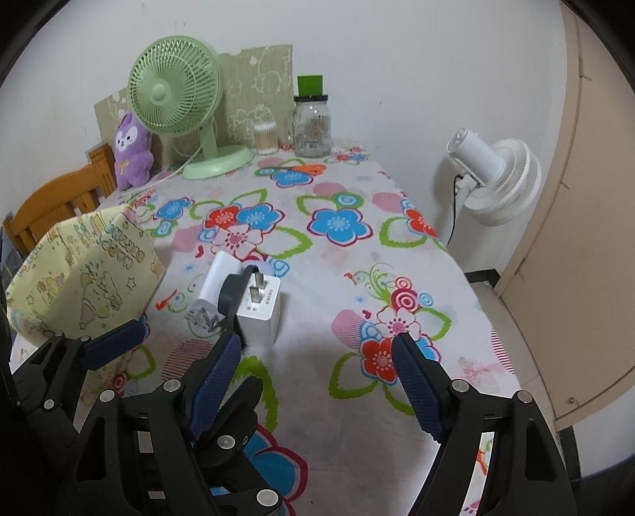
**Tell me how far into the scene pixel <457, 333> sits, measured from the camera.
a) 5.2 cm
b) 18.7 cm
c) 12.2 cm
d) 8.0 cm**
b

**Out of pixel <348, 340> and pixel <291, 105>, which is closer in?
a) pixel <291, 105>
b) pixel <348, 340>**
b

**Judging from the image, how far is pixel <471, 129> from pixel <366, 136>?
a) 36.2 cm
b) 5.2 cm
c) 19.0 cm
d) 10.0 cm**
a

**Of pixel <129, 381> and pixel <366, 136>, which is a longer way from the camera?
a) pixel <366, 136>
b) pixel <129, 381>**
a

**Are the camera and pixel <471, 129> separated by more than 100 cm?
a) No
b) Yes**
a

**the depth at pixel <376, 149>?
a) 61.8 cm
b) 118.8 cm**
a

